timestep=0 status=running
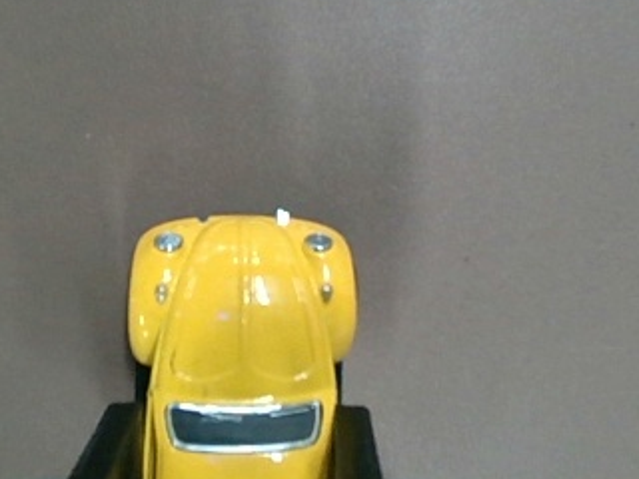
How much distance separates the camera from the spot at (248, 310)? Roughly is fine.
14 cm.
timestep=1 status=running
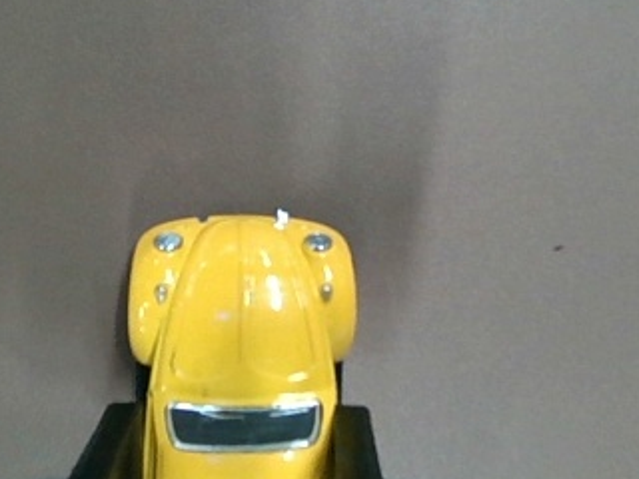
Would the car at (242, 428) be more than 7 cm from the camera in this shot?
Yes.
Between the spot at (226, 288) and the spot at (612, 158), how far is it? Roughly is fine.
10 cm.
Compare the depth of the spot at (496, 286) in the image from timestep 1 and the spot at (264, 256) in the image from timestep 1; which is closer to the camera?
The spot at (264, 256) in the image from timestep 1.
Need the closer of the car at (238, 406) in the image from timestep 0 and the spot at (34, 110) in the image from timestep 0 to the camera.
The car at (238, 406) in the image from timestep 0.
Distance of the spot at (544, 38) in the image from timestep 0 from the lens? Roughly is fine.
17 cm.
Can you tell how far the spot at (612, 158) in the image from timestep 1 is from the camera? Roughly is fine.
18 cm.
